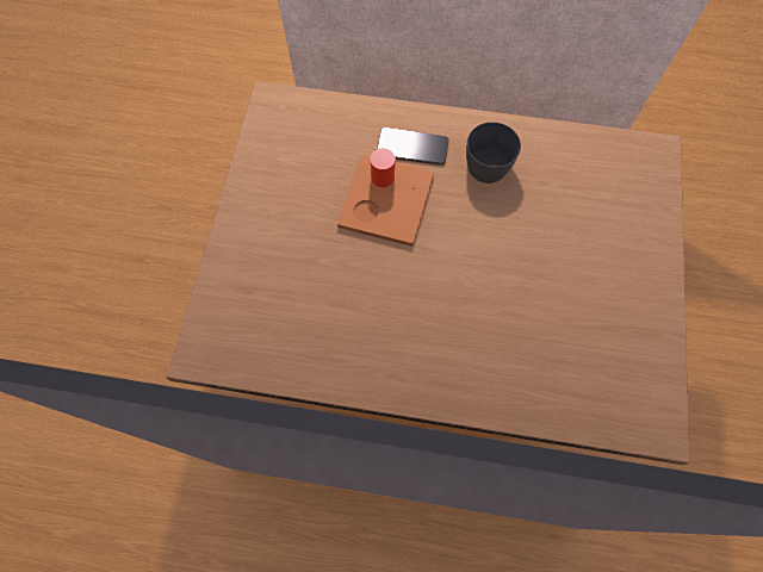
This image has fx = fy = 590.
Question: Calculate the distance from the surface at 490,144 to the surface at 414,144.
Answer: ~157 millimetres

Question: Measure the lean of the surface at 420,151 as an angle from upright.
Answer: ~90°

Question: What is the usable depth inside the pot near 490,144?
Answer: ~71 millimetres

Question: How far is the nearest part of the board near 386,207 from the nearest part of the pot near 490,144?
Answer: ~68 millimetres

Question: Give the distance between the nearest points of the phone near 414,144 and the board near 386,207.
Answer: ~13 millimetres

